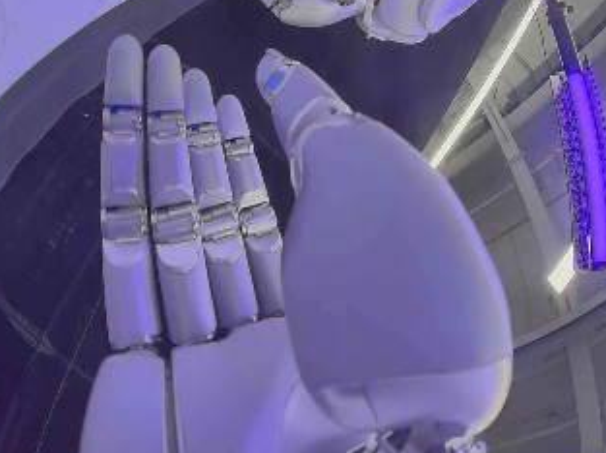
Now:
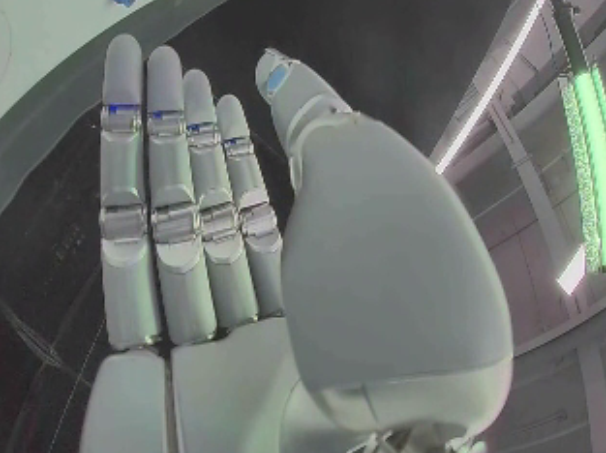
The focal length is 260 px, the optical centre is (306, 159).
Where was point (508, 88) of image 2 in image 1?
[502, 86]
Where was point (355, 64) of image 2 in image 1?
[348, 58]
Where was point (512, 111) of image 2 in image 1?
[506, 109]
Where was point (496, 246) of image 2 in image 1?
[489, 244]
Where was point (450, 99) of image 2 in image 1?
[443, 95]
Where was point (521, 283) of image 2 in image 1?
[512, 280]
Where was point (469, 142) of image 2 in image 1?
[463, 138]
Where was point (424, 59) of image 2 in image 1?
[418, 54]
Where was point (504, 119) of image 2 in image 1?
[498, 117]
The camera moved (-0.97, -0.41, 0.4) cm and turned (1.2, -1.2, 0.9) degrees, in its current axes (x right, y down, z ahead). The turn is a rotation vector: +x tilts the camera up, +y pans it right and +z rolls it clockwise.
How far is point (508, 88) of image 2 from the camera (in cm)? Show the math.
Same point in image 1: (502, 86)
Lens distortion: too large to triangulate
Estimated depth: about 217.6 cm
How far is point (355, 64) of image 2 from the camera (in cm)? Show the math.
Same point in image 1: (348, 58)
Lens distortion: too large to triangulate
Estimated depth: about 107.5 cm
